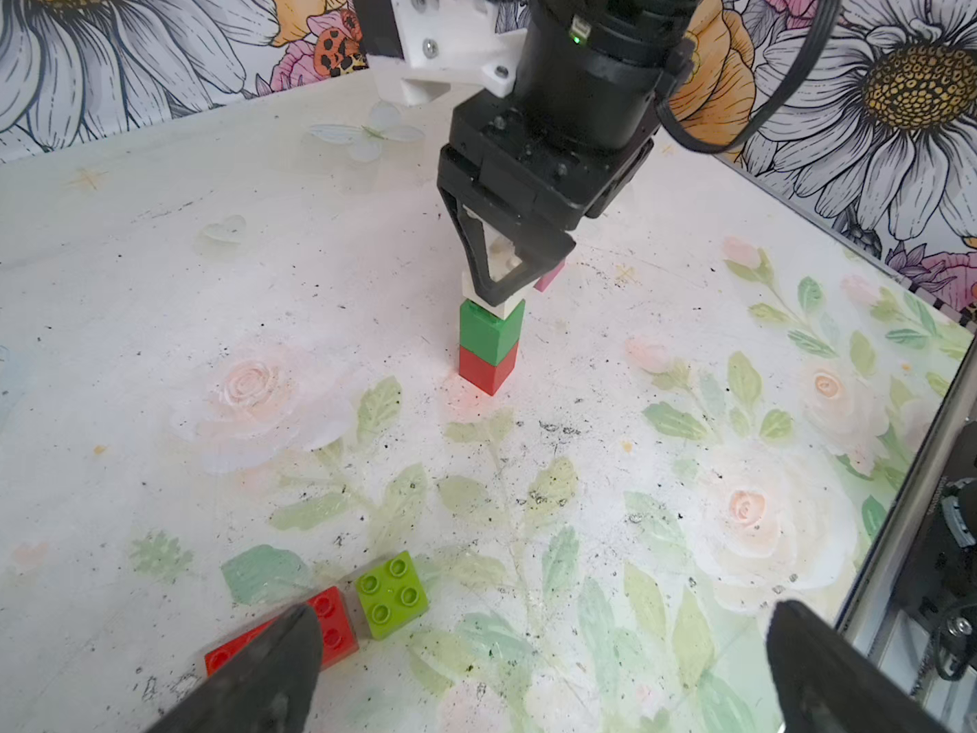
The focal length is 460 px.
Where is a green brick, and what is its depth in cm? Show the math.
Location: (393, 596)
Edge pixels: (376, 568), (404, 623)
Apparent size = √((404 − 376)² + (623 − 568)²) = 62 px
Real size ≈ 3.2 cm
Distance from the camera = focal length × real size / apparent size = 460 × 3.2 / 62 = 23.7 cm
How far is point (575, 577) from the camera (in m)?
0.288
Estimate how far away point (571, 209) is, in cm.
18.6
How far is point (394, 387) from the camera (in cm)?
34.0
